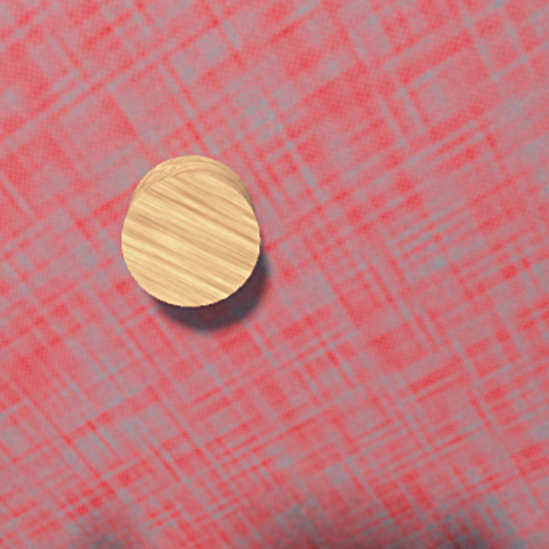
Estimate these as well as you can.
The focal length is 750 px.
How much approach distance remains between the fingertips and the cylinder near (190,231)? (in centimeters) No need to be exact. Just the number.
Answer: 10
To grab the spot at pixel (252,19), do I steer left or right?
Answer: right
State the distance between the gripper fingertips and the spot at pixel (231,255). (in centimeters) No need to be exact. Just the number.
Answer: 10
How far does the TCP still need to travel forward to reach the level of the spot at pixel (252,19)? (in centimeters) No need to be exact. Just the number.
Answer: 12
